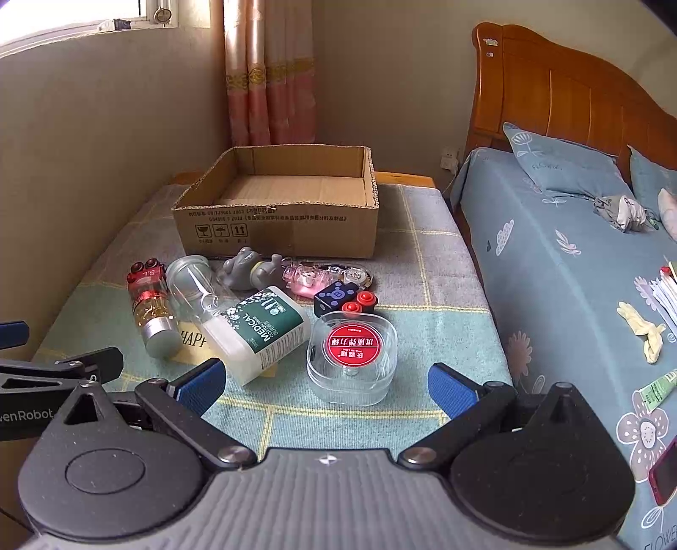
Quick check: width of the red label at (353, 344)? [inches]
1.8 inches
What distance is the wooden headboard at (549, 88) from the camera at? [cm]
94.2 centimeters
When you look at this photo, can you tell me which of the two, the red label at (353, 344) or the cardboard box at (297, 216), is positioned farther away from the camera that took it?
The cardboard box
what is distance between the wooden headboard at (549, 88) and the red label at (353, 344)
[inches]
60.1 inches
